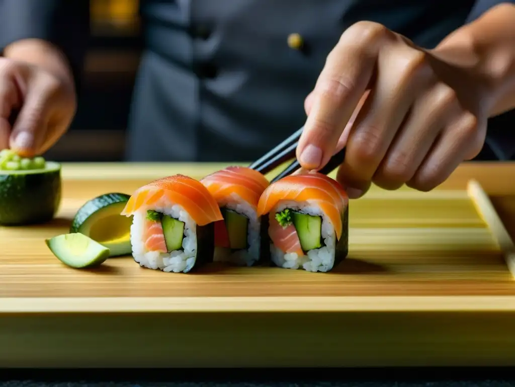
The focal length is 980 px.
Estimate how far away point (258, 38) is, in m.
0.675
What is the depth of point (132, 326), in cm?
42.1
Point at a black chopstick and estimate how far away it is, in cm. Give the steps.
Location: (323, 170)
Endpoints: (270, 181), (344, 158)
Span in pixels = sqrt((344 - 270)^2 + (181 - 158)^2) = 77 px
Actual span: about 4.1 cm
Depth = focal length * actual span / span in pixels = 980 * 4.1 / 77 = 52.2 cm
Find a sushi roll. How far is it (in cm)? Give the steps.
Location: (173, 223)
Endpoints: (170, 271), (175, 175)
Span in pixels = sqrt((175 - 170)^2 + (271 - 175)^2) = 96 px
Actual span: about 4.8 cm
Depth = focal length * actual span / span in pixels = 980 * 4.8 / 96 = 49.0 cm
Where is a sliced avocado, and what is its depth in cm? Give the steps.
Location: (78, 250)
Endpoints: (45, 241), (107, 257)
Span in pixels = sqrt((107 - 45)^2 + (257 - 241)^2) = 64 px
Actual span: about 3.3 cm
Depth = focal length * actual span / span in pixels = 980 * 3.3 / 64 = 50.5 cm
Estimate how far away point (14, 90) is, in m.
0.590
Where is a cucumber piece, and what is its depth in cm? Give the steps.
Location: (105, 222)
Endpoints: (87, 201), (131, 252)
Span in pixels = sqrt((131 - 87)^2 + (252 - 201)^2) = 67 px
Actual span: about 3.6 cm
Depth = focal length * actual span / span in pixels = 980 * 3.6 / 67 = 52.7 cm
